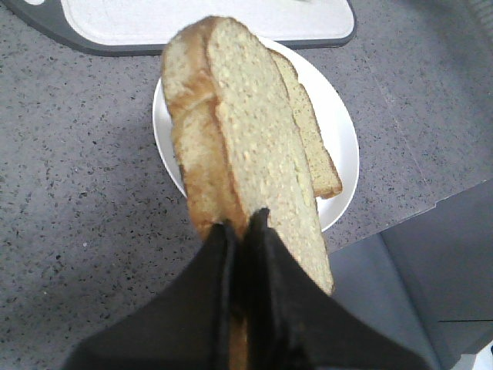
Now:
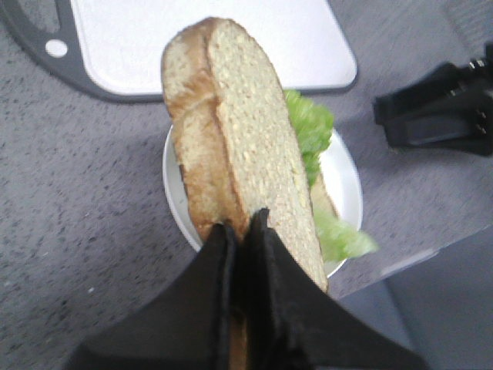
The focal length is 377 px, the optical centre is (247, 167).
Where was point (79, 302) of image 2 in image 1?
[73, 257]
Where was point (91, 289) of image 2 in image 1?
[85, 243]
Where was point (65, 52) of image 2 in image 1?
[43, 1]
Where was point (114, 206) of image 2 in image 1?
[104, 162]
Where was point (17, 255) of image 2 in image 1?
[5, 211]
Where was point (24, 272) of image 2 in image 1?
[13, 227]
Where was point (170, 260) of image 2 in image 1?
[165, 214]
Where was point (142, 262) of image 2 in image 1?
[136, 217]
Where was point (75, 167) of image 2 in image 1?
[61, 121]
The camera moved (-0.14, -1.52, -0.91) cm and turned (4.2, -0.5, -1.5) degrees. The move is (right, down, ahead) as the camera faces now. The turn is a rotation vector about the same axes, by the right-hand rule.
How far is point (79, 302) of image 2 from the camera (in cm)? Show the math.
In image 1: (73, 257)
Lens distortion: small
Corrected for the turn = (73, 257) rotated by (-4.2, 0.5, 1.5) degrees = (71, 282)
Disparity in y = 282 − 302 = -20 px
Pixels from centre = 282 − 167 = 115 px
Depth = (focal length × move down − pixels from centre × move ahead) ÷ disparity = (377 × (-1.52) − 115 × (-0.91)) ÷ (-20) = (-573.04 − (-104.65)) ÷ (-20) = -468.39 ÷ (-20) = 23.4 cm
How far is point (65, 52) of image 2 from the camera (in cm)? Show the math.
In image 1: (43, 1)
Lens distortion: small
Corrected for the turn = (43, 1) rotated by (-4.2, 0.5, 1.5) degrees = (57, 29)
Disparity in y = 29 − 52 = -23 px
Pixels from centre = 29 − 167 = -138 px
Depth = (focal length × move down − pixels from centre × move ahead) ÷ disparity = (377 × (-1.52) − (-138) × (-0.91)) ÷ (-23) = (-573.04 − 125.58) ÷ (-23) = -698.62 ÷ (-23) = 30.4 cm
